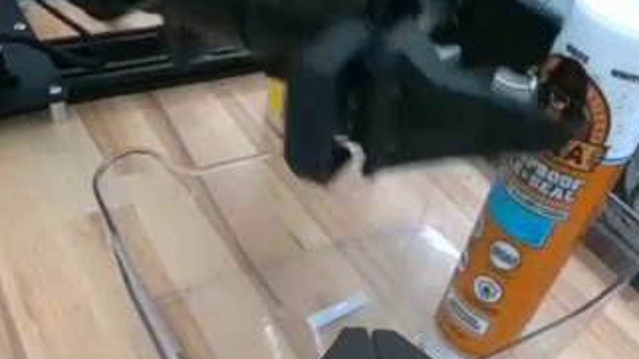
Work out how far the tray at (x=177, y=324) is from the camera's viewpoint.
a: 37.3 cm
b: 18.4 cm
a: 37.3 cm
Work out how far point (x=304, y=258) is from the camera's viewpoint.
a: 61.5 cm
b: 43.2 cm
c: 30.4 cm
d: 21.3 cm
b: 43.2 cm
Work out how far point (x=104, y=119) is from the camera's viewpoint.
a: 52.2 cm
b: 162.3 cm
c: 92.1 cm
a: 52.2 cm
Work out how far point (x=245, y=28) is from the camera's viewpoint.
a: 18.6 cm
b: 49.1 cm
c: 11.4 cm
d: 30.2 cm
d: 30.2 cm
